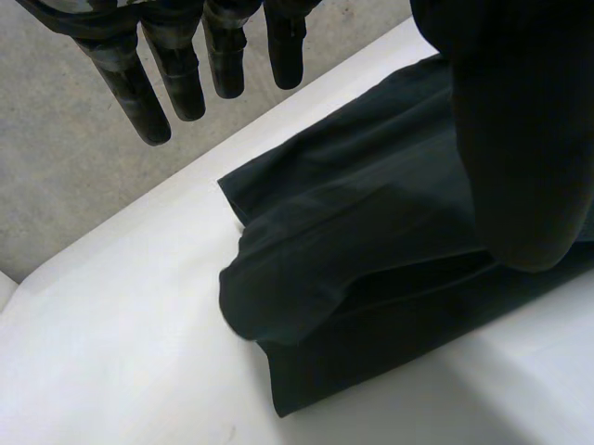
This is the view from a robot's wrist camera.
> From where this photo was taken, how far away is point (65, 417), in centimeters? Tell me briefly.
It's roughly 25.4 centimetres from the lens.
> the depth at point (17, 69), in centimeters? Tell me briefly.
54.2 centimetres, roughly.
> Work out how much farther point (51, 61) lies from the camera than point (178, 340) does. In centimeters, please. Tell me briefly.
Point (51, 61) is farther by 29.5 centimetres.
> Please tell me whether point (309, 34) or point (79, 70) is farther from the camera. Tell me briefly.
Point (309, 34) is more distant.
